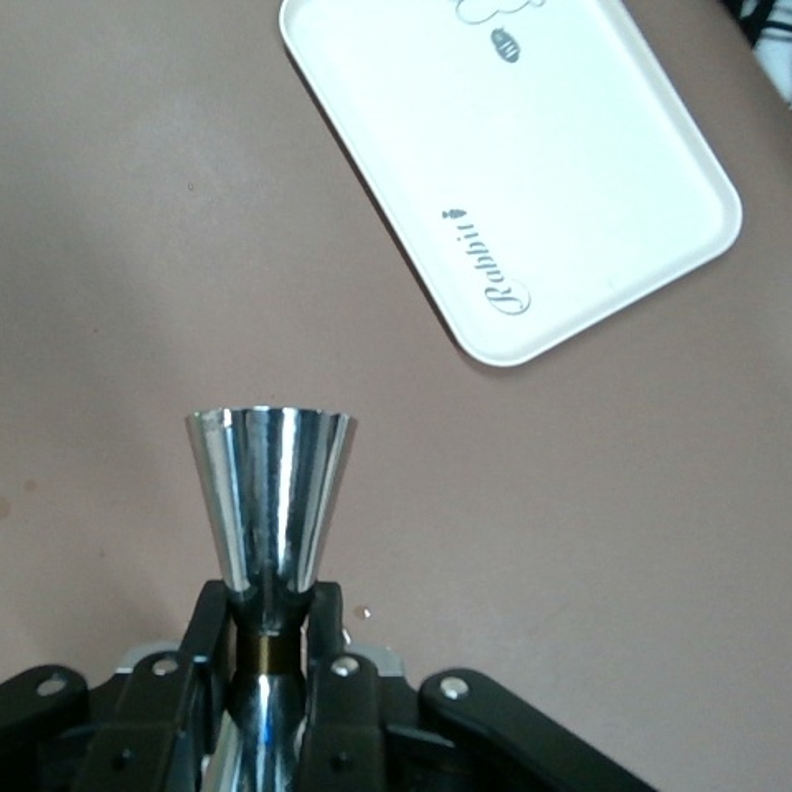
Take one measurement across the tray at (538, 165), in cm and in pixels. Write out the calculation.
Physical size ≈ 22.2 cm
Edge pixels: (377, 199), (645, 44)
Apparent size = √((645 - 377)² + (199 - 44)²) = 310 px
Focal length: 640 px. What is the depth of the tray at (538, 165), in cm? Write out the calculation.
Depth = focal length × physical size / apparent size = 640 × 22.2 / 310 = 45.8 cm
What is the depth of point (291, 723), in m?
0.141
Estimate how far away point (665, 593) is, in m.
0.419
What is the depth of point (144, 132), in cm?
44.1
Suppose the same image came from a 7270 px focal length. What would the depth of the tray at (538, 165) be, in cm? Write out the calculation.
Depth = focal length × physical size / apparent size = 7270 × 22.2 / 310 = 520.6 cm
